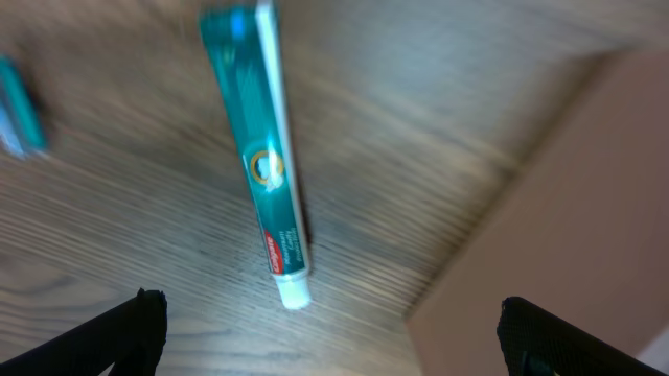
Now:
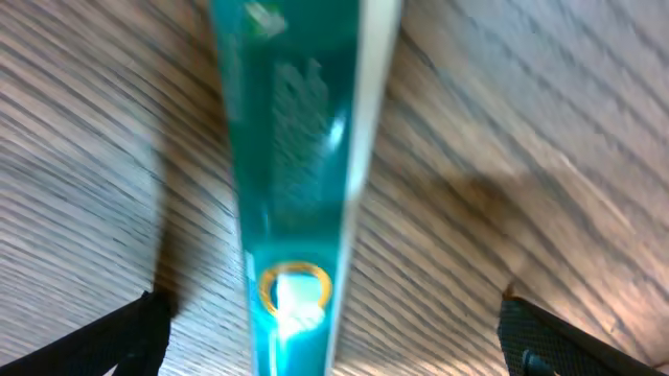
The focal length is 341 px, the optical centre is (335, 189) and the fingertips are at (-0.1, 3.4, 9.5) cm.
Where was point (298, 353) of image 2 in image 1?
[276, 203]
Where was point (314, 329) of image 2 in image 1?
[279, 187]
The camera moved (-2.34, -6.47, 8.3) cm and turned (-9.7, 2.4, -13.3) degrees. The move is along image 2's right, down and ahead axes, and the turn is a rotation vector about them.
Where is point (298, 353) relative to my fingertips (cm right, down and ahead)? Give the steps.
In image 1: (276, 203)
Lens distortion: small
Without the rotation = (276, 203) rotated by (9.7, -2.4, 13.3) degrees = (266, 129)
Disparity in y = 129 - 353 = -224 px
Pixels from centre = 129 - 189 = -60 px
Depth = (focal length * move down - pixels from centre * move ahead) / disparity = (341 * (-6.47) - (-60) * 8.3) / (-224) = (-2206.27 - (-498)) / (-224) = -1708.27 / (-224) = 7.6 cm
Right of the camera = (x - centre x) * depth / focal length = (298 - 335) * 7.6 / 341 = -0.8 cm
Down from the camera = (y - centre y) * depth / focal length = (353 - 189) * 7.6 / 341 = 3.7 cm
From the fingertips = (right, down, depth) - fingertips = (-0.8, 3.7, 7.6) - (-0.1, 3.4, 9.5) = (-0.7, 0.3, -1.9) cm
Between the fingers? yes
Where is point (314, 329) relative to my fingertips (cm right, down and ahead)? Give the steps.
In image 1: (279, 187)
Lens distortion: small
Without the rotation = (279, 187) rotated by (9.7, -2.4, 13.3) degrees = (272, 114)
Disparity in y = 114 - 329 = -215 px
Pixels from centre = 114 - 189 = -75 px
Depth = (focal length * move down - pixels from centre * move ahead) / disparity = (341 * (-6.47) - (-75) * 8.3) / (-215) = (-2206.27 - (-622.5)) / (-215) = -1583.77 / (-215) = 7.4 cm
Right of the camera = (x - centre x) * depth / focal length = (314 - 335) * 7.4 / 341 = -0.5 cm
Down from the camera = (y - centre y) * depth / focal length = (329 - 189) * 7.4 / 341 = 3.0 cm
From the fingertips = (right, down, depth) - fingertips = (-0.5, 3.0, 7.4) - (-0.1, 3.4, 9.5) = (-0.4, -0.4, -2.1) cm
Between the fingers? maybe
